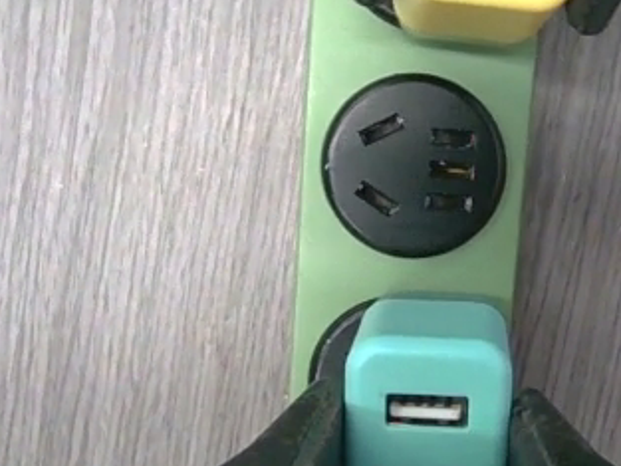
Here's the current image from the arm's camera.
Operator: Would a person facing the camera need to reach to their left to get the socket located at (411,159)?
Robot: yes
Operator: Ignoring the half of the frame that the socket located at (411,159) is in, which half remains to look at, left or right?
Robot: left
